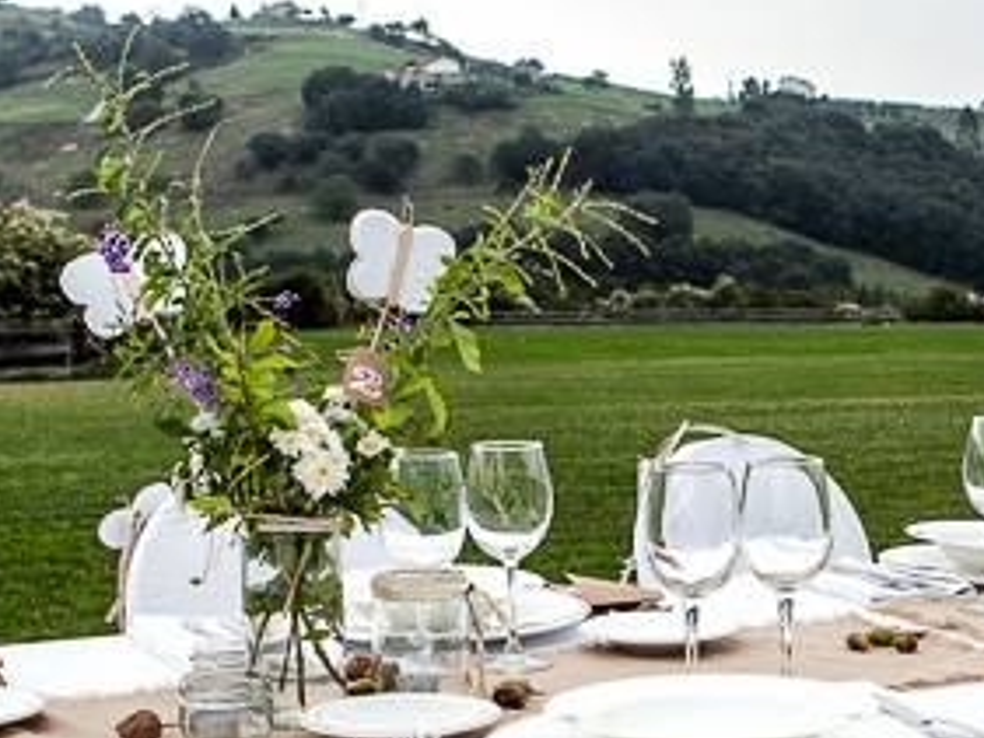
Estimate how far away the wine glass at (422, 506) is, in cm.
202.7
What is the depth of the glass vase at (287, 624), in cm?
194.0
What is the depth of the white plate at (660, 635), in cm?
234.0
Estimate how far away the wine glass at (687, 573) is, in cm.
187.6
